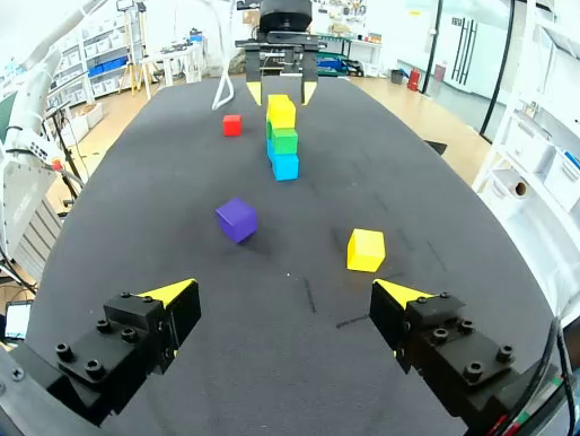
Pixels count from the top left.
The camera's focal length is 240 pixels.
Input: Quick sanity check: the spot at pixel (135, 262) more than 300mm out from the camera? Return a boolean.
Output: False
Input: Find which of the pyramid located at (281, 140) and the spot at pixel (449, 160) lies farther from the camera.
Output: The farther one is the spot at pixel (449, 160).
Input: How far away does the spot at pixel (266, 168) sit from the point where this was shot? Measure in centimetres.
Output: Maybe 33.6cm.
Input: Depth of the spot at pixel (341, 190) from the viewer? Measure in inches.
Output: Approximately 12.2in.
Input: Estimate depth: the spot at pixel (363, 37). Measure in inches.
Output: I'd estimate 129.2in.
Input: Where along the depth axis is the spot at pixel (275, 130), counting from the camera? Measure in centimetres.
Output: Depth: 30.1cm.
